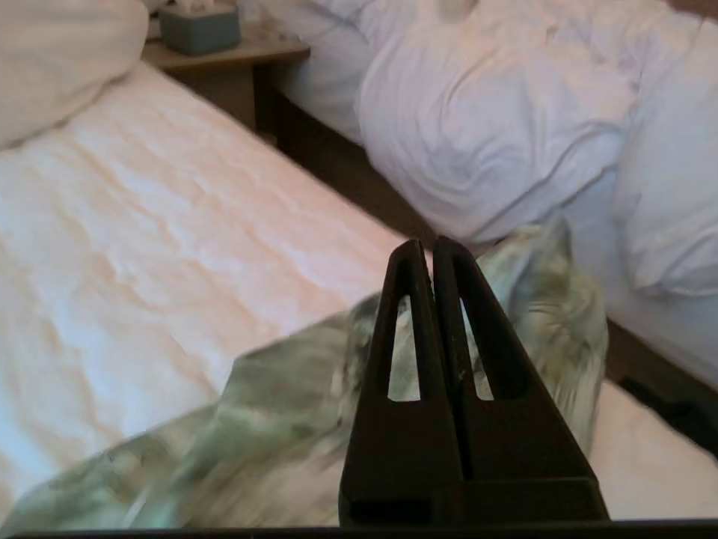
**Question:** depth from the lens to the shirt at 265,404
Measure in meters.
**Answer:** 0.300

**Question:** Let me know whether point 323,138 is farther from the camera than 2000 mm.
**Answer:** No

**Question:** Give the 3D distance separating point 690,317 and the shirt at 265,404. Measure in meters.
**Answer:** 0.728

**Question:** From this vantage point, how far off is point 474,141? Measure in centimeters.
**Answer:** 85.6

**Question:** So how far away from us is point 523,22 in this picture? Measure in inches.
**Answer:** 40.5

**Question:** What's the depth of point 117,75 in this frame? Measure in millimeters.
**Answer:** 784

